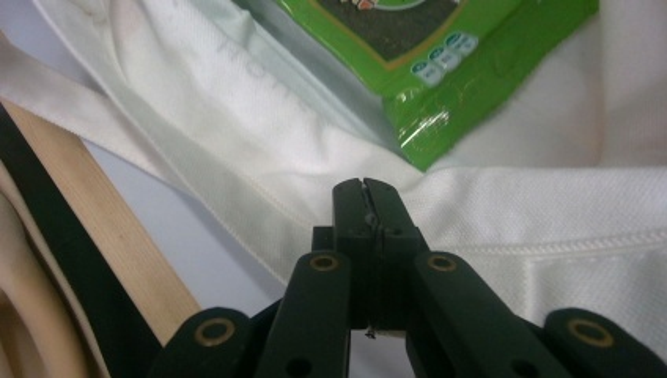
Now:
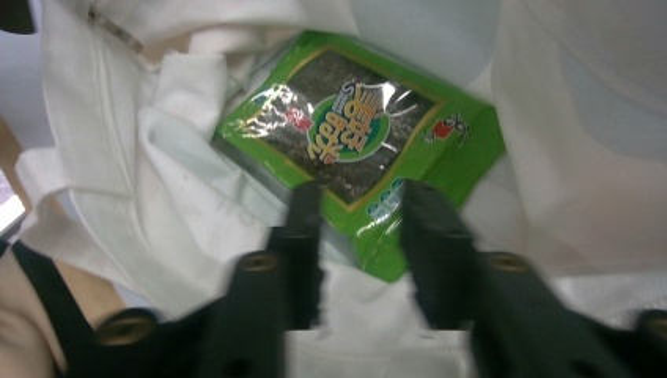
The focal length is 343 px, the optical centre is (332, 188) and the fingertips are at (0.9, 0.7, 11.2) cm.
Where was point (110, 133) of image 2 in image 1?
out of view
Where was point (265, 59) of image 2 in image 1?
out of view
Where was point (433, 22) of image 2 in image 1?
out of view
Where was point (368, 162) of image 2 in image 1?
[417, 12]
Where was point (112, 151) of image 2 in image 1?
out of view
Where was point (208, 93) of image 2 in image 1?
out of view
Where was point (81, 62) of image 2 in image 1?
out of view
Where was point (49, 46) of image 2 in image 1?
out of view
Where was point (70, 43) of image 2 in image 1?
out of view
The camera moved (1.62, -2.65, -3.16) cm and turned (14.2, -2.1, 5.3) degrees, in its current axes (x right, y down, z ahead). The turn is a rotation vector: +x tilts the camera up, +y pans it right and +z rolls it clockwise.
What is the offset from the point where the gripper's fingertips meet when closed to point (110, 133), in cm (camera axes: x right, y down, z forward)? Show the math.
In image 1: out of view, so can't triangulate
Depth by eye ≈ 18.0 cm
Right of the camera ≈ -11.8 cm
Down from the camera ≈ -2.9 cm
Offset = (right, down, depth) - fingertips = (-11.8, -2.9, 18.0) - (0.9, 0.7, 11.2) = (-12.7, -3.6, 6.8) cm
Between the fingers? no
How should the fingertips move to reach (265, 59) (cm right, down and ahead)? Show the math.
In image 1: out of view, so can't triangulate
Depth by eye ≈ 25.2 cm
Right of the camera = (x - centre x) * depth / focal length = (265 - 332) * 25.2 / 343 = -4.9 cm
Down from the camera = (y - centre y) * depth / focal length = (59 - 188) * 25.2 / 343 = -9.5 cm
Offset = (right, down, depth) - fingertips = (-4.9, -9.5, 25.2) - (0.9, 0.7, 11.2) = (-5.8, -10.2, 14.0) cm
Between the fingers? no
